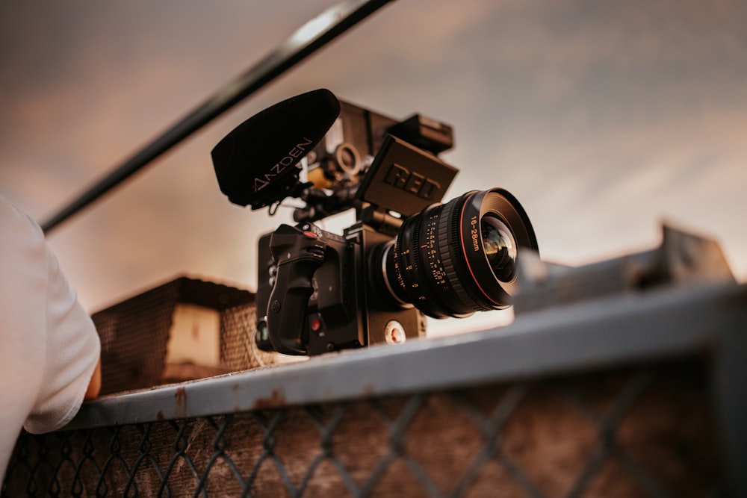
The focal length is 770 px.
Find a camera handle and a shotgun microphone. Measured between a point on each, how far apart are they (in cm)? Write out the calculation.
Camera handle: pixel (291, 286), depth: about 68.6 cm
Shotgun microphone: pixel (272, 148), depth: about 64.3 cm
Gap in the image plane: about 11.9 cm
Depth gap = 68.6 - 64.3 = 4.3 cm
Total distance = sqrt(gap in the image plane^2 + depth gap^2) = sqrt(11.9^2 + 4.3^2) = 12.7 cm
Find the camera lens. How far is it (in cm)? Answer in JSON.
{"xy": [458, 255], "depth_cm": 70.8}
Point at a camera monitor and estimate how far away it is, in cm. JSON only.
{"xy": [405, 178], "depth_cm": 86.5}
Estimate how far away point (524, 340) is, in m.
0.382
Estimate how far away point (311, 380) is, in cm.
44.0
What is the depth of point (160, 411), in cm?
52.0
